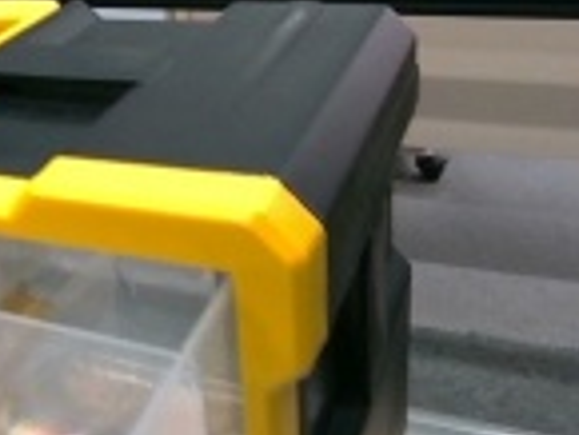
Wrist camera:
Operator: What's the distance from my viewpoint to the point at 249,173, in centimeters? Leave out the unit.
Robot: 20.6
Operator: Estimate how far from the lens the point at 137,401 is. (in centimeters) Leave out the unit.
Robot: 20.7
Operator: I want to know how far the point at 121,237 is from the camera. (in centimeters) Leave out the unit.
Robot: 20.4
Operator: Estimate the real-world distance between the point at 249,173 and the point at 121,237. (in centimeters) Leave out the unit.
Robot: 3.4
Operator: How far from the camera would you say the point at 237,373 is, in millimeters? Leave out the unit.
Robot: 211
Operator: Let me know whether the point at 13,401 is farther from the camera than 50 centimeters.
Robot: no
